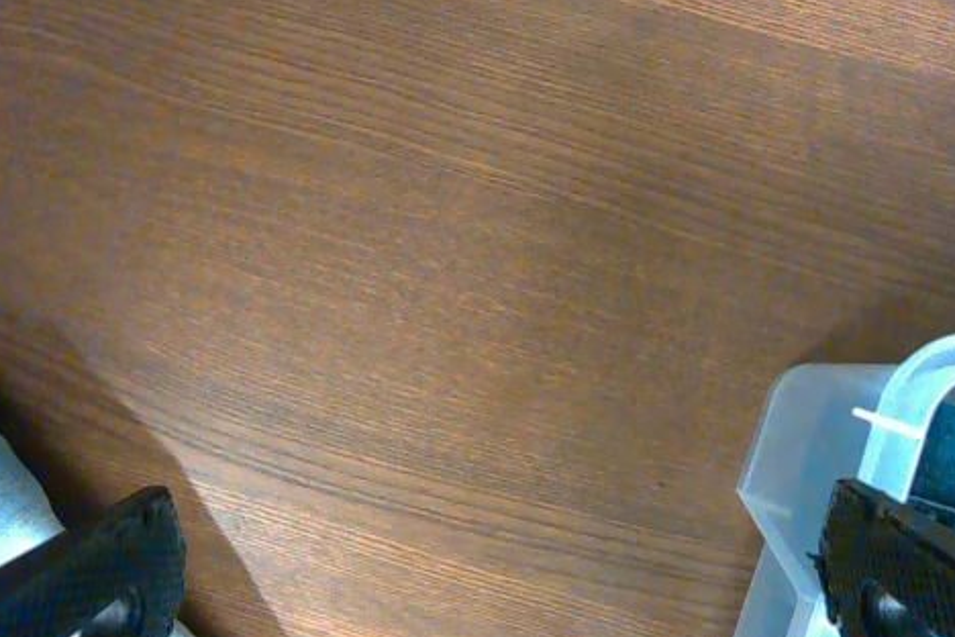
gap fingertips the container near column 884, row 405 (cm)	14
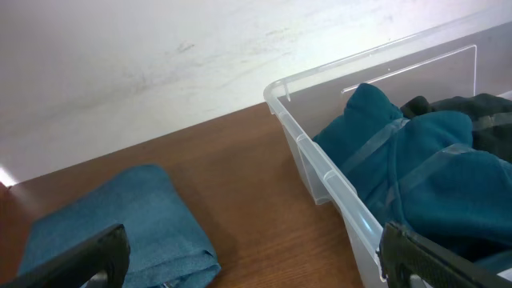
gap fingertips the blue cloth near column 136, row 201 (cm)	28
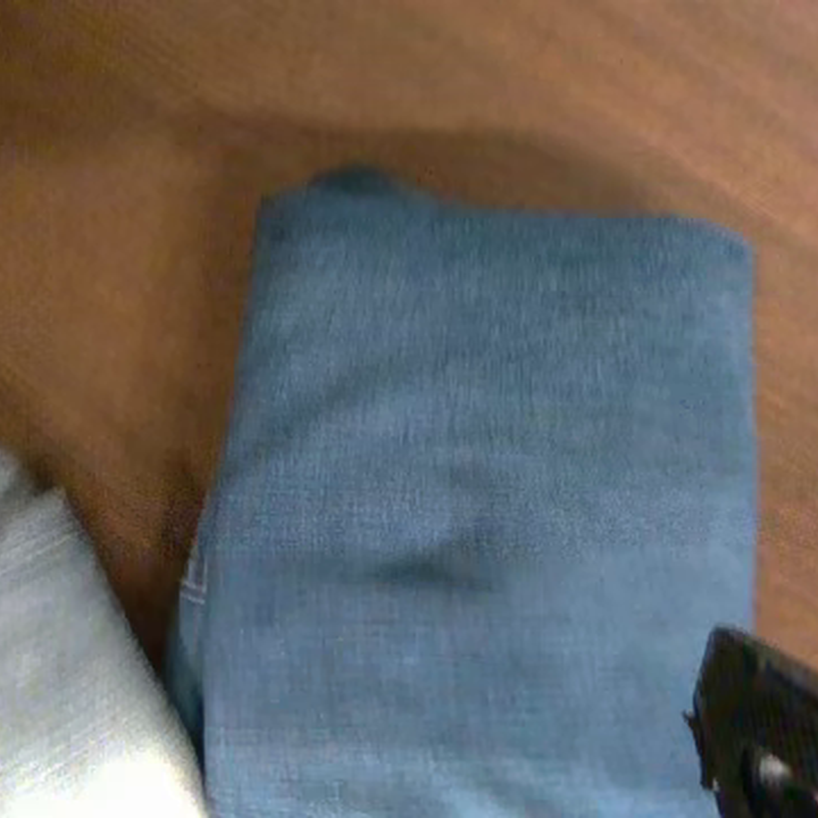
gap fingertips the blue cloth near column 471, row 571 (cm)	13
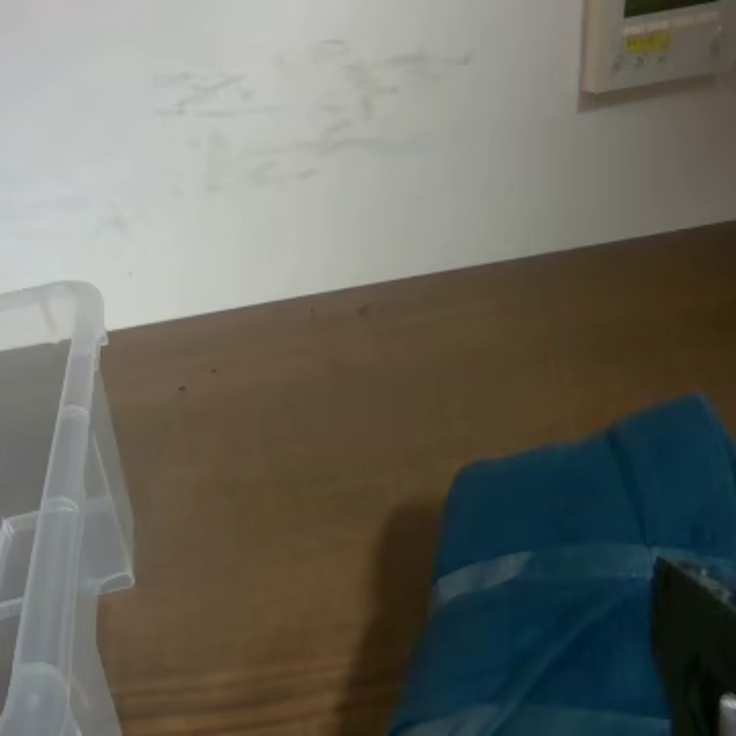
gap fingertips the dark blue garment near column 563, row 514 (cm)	18
